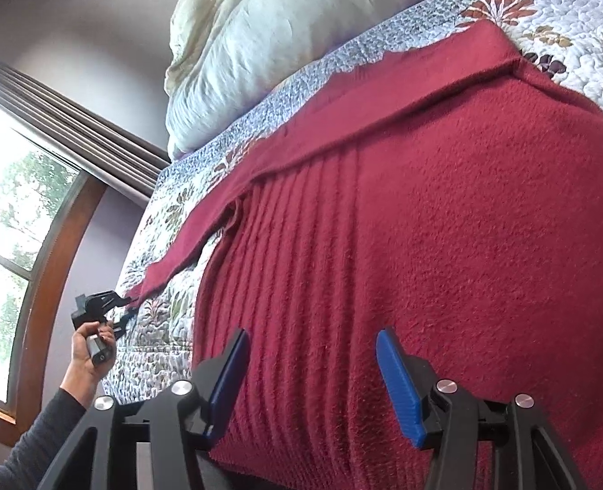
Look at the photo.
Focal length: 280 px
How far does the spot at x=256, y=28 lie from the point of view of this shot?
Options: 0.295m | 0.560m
0.560m
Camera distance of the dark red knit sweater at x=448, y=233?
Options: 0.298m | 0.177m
0.177m
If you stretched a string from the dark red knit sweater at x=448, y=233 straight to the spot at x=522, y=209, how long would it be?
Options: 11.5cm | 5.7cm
5.7cm
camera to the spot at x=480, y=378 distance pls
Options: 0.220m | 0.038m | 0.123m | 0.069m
0.123m
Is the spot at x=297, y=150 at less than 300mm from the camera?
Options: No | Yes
No
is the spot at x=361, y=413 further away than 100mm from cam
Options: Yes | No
Yes
